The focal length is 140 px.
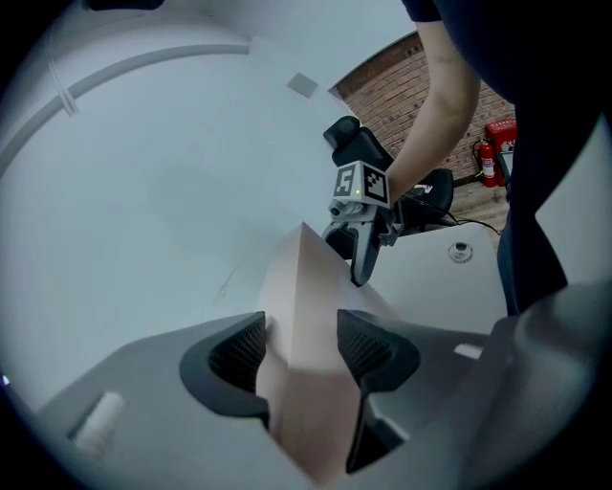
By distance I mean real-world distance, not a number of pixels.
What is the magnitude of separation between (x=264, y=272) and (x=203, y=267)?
194 mm

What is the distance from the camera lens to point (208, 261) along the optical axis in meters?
0.372

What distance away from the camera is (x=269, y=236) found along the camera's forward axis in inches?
20.05

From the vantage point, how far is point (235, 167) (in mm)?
464

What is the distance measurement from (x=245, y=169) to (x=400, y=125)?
52.44 inches

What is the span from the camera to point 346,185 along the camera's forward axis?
228mm

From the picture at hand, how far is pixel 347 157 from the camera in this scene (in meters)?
0.876

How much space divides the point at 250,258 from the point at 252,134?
1.749 feet

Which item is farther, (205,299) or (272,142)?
(272,142)

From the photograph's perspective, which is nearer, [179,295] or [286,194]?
[179,295]

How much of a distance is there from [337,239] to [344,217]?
5.2 cm

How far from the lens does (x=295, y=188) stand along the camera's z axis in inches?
24.62

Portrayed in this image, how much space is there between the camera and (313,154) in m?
0.755

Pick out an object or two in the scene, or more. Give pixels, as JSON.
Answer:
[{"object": "slab faces", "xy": [307, 288]}]

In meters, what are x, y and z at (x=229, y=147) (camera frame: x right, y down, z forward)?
(-0.277, -0.355, 0.456)

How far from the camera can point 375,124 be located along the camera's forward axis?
98.4 cm

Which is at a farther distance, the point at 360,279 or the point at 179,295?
the point at 179,295

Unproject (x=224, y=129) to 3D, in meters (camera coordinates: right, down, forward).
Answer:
(-0.314, -0.444, 0.445)
